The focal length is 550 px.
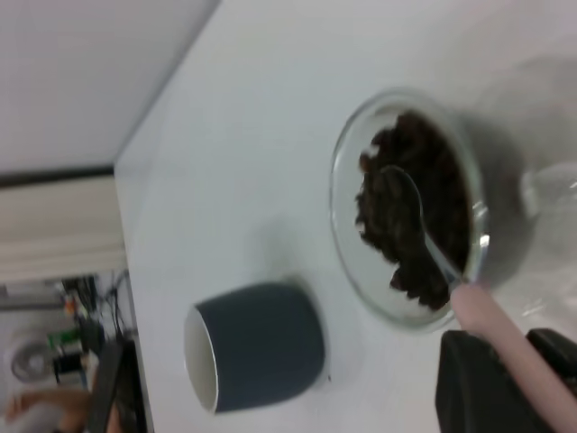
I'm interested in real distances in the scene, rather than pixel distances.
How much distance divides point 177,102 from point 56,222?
1.487ft

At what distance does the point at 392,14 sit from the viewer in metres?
0.304

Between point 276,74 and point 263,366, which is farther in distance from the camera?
point 276,74

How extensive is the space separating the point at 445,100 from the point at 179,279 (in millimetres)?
520

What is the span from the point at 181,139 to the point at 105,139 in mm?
253

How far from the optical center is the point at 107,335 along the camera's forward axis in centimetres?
177.9

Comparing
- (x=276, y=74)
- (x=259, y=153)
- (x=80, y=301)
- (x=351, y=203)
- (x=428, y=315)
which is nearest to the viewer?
(x=428, y=315)

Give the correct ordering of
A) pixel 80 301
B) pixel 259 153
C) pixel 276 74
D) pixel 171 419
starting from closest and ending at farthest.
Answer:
1. pixel 276 74
2. pixel 259 153
3. pixel 171 419
4. pixel 80 301

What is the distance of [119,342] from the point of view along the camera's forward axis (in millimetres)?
1480

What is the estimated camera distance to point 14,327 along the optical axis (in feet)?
9.028

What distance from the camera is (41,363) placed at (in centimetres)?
278.6

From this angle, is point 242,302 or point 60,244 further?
point 60,244

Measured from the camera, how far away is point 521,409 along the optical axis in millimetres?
92

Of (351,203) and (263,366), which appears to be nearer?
(351,203)

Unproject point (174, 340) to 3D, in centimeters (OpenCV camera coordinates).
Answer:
(-15.8, 17.1, 79.4)

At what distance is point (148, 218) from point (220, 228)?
0.291 metres

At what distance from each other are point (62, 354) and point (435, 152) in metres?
2.513

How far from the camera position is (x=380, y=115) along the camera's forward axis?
21.8 centimetres

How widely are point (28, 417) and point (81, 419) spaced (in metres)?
0.198

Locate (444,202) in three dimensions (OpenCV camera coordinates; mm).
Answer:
(59, -7, 204)

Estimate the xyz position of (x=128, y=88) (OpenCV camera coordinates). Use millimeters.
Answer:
(-189, -162, 672)

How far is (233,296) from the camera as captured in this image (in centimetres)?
41.4

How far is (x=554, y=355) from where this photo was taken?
4.41 inches
